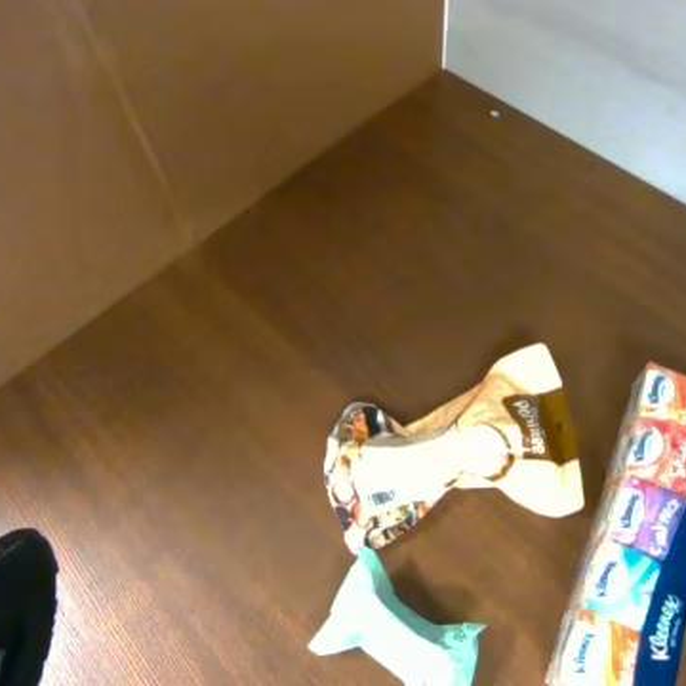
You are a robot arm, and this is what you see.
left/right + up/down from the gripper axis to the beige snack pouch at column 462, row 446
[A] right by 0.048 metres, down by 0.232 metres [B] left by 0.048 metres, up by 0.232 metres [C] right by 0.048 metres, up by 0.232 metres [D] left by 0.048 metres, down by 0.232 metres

[A]

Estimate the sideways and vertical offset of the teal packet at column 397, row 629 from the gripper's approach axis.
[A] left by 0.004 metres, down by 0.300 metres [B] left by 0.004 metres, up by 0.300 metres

[A]

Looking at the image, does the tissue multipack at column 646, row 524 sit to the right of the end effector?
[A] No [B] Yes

[B]

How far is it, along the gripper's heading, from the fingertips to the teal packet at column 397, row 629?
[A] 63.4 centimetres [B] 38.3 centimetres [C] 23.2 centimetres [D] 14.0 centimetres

[C]

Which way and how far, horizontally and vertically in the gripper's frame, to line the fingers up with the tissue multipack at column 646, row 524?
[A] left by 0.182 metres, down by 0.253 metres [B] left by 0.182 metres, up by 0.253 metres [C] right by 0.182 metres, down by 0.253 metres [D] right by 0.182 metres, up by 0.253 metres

[C]

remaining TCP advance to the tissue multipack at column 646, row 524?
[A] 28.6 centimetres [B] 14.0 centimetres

[A]

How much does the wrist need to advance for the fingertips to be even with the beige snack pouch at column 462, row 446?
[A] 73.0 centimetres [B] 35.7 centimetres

[B]

